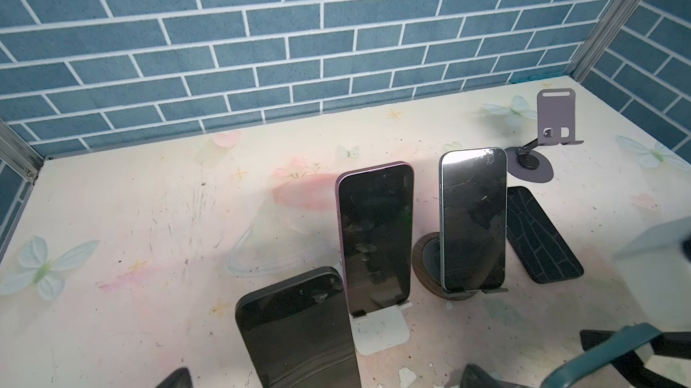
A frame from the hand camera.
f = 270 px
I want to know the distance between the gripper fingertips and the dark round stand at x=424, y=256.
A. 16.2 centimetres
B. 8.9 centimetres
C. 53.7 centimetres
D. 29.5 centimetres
D
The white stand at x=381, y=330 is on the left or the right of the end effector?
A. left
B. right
B
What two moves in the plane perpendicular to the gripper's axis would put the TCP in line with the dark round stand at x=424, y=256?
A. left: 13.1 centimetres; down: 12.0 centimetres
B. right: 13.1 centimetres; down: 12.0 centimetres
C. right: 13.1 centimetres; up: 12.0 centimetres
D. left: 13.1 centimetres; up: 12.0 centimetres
B
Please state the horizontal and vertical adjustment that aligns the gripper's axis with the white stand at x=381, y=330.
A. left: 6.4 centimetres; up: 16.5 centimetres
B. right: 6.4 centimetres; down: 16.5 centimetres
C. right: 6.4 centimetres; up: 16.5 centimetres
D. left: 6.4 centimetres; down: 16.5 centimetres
B
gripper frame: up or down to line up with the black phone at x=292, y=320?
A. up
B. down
B
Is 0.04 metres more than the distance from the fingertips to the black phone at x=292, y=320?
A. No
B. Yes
A
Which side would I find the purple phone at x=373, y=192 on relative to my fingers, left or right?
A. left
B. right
B
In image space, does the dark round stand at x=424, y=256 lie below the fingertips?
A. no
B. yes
A
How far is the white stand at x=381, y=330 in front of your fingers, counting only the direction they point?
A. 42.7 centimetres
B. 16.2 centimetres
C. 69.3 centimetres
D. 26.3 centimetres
B
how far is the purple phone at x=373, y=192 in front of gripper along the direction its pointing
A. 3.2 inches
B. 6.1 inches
B
